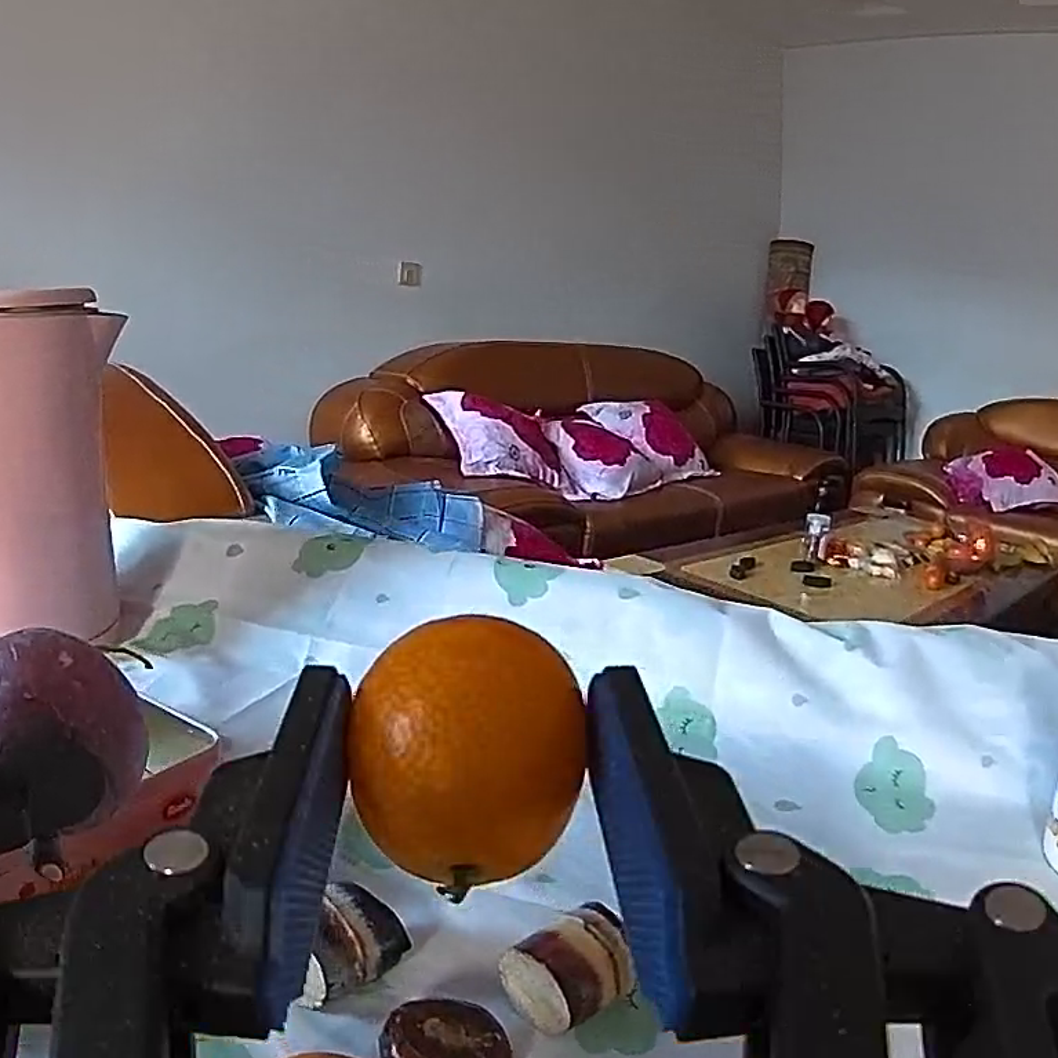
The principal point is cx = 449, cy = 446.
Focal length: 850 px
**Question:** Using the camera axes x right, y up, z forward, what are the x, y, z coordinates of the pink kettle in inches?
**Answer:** (-10.6, -1.4, 17.5)

